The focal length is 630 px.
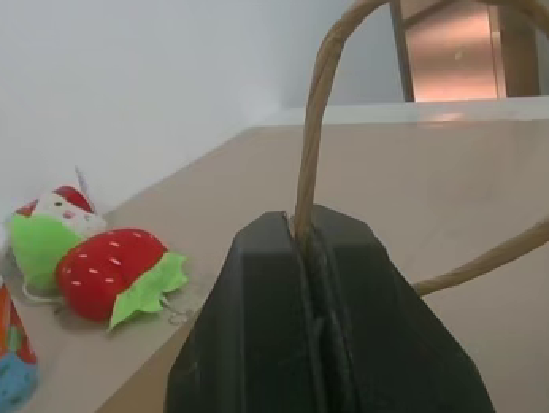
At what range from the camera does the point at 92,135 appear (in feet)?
2.20

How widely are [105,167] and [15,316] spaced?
31.9 centimetres

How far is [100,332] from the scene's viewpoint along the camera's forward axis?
0.45 meters

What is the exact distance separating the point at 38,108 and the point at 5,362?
12.51 inches

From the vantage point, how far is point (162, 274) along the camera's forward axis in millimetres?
471

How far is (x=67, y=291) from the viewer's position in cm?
45.5

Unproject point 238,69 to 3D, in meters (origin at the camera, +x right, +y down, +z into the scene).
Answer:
(-0.049, -0.187, 0.849)

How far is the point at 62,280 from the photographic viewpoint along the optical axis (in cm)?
46.4

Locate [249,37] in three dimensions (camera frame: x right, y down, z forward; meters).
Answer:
(-0.035, -0.234, 0.862)

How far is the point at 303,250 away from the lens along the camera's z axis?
79 millimetres

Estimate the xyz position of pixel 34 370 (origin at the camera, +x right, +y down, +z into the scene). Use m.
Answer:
(-0.155, 0.106, 0.395)

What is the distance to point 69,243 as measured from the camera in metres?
0.51

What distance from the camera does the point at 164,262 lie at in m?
0.48

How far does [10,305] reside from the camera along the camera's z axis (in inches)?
15.22
